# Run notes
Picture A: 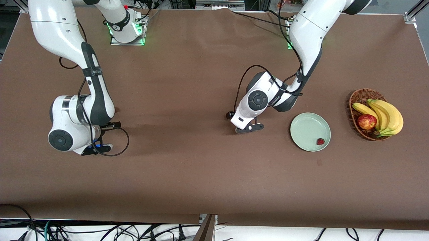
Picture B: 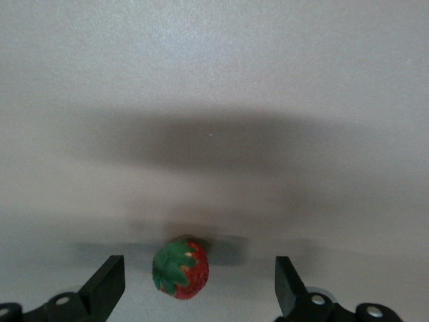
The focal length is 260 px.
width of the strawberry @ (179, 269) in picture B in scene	32 millimetres
